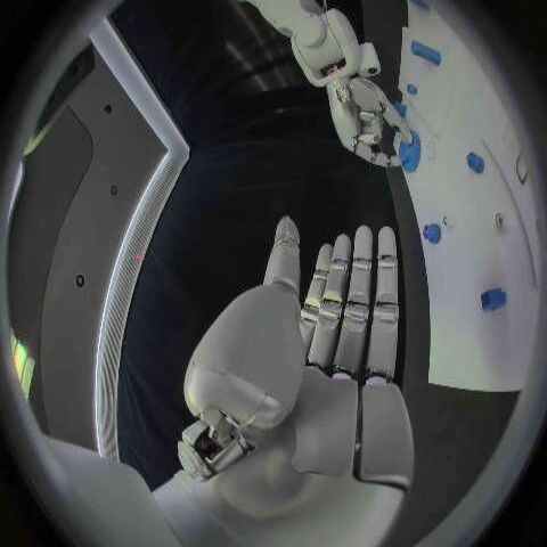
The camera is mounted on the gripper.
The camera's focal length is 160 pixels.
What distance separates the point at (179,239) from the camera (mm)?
It's 974 millimeters away.
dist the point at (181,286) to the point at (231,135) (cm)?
Approximately 112 centimeters.
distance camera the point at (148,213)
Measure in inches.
It's 43 inches away.
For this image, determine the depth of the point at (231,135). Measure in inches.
Close to 45 inches.
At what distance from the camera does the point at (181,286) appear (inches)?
That's 33 inches.
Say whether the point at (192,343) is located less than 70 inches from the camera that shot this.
yes
